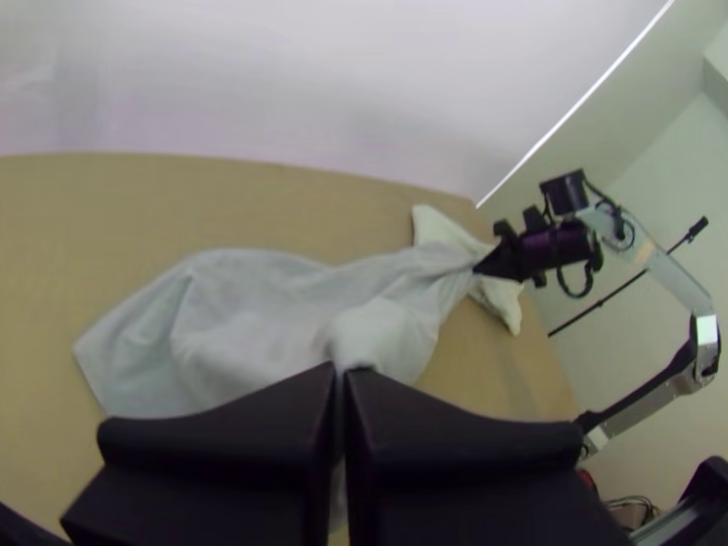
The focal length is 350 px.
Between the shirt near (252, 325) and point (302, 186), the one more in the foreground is the shirt near (252, 325).
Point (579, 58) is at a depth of 749 millimetres.
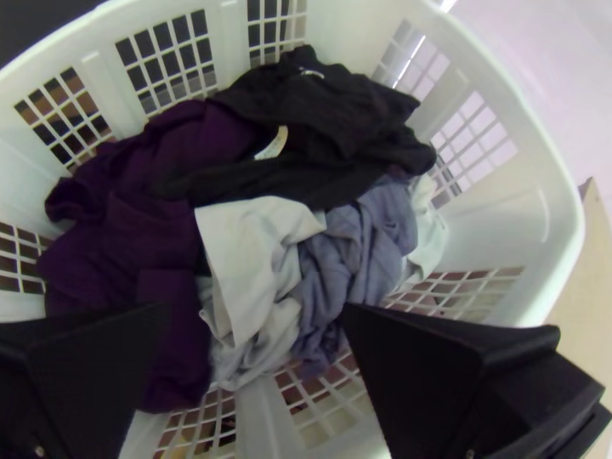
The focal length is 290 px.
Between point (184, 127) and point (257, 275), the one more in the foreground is point (257, 275).
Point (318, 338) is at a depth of 233 millimetres.
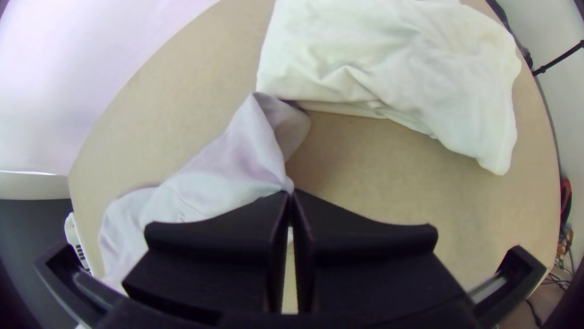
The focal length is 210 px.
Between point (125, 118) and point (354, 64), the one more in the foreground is point (354, 64).
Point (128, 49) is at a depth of 343 millimetres.
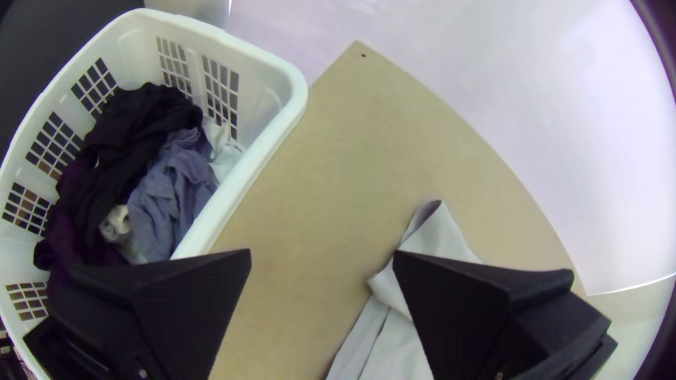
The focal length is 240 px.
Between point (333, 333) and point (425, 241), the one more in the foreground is point (333, 333).
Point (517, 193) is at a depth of 327 millimetres.
